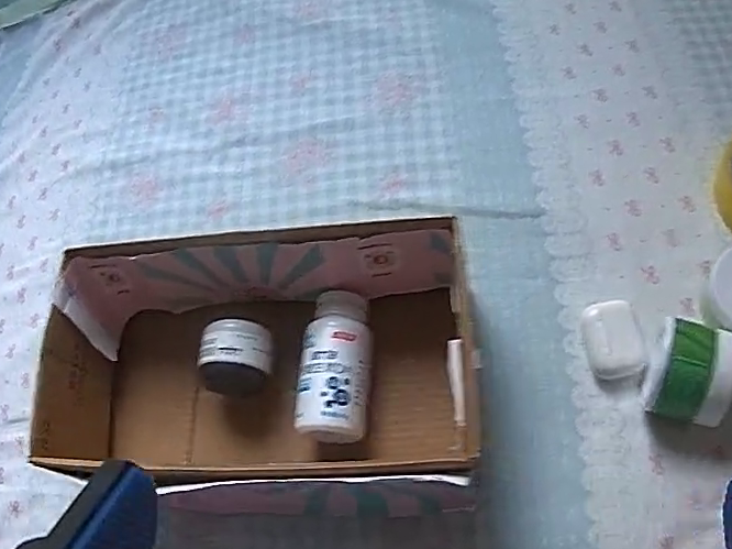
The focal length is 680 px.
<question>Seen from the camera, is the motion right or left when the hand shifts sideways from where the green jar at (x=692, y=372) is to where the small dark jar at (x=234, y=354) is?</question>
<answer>left</answer>
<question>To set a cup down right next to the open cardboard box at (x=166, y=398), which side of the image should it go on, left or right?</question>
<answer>left</answer>
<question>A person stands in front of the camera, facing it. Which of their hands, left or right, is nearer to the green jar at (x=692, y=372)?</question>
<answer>left</answer>
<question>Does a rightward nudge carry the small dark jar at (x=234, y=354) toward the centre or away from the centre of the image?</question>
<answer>toward the centre</answer>
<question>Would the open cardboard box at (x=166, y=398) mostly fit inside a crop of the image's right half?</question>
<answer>no</answer>
